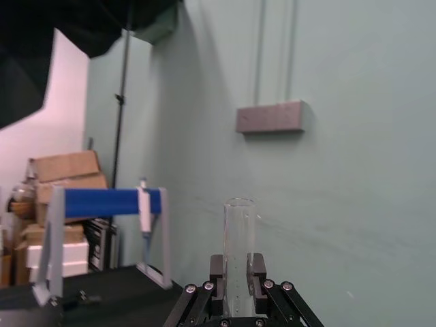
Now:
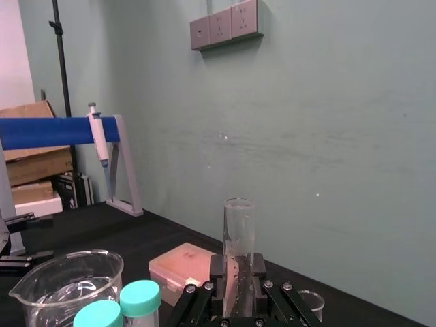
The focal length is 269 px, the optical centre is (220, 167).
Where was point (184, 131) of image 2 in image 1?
[218, 203]
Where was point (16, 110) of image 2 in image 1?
[67, 157]
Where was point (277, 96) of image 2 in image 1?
[314, 188]
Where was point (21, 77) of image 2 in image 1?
[76, 124]
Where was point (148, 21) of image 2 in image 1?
[198, 99]
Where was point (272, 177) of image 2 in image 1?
[303, 266]
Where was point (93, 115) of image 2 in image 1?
[143, 190]
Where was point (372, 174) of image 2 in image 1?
[411, 286]
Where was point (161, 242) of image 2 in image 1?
out of view
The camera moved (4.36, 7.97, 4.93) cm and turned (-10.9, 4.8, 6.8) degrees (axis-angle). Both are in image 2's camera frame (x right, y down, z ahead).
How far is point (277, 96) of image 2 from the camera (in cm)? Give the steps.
Match in image 1: (314, 188)
Lens distortion: small
With the camera's turn undone = (314, 188) rotated by (10.9, -4.8, -6.8) degrees = (289, 127)
Disparity in y = 127 - 96 = 31 px
Pixels from centre = 127 - 167 = -40 px
Depth = (focal length · move down - pixels from centre · move ahead) / disparity = (269 · 7.97 - (-40) · 4.93) / 31 = (2143.93 - (-197.2)) / 31 = 2341.13 / 31 = 75.5 cm
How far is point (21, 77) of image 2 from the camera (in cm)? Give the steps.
Match in image 1: (76, 124)
Lens distortion: small
With the camera's turn undone = (76, 124) rotated by (10.9, -4.8, -6.8) degrees = (30, 86)
Disparity in x = 30 - 21 = 9 px, too small to triangulate
Depth by eye ≈ 229.5 cm
